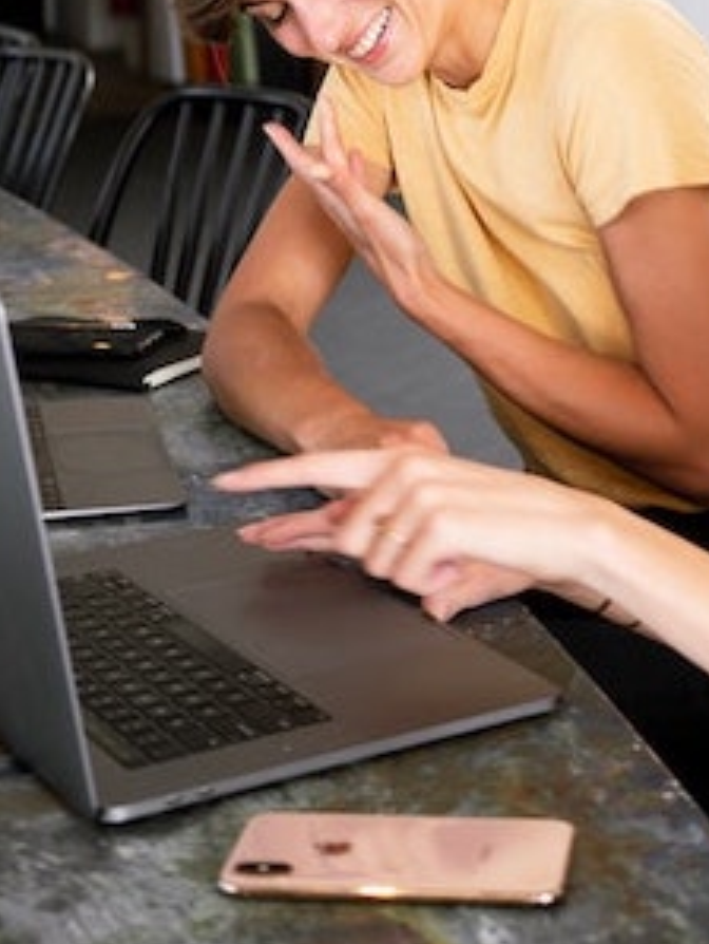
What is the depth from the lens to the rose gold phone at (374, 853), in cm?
121.0
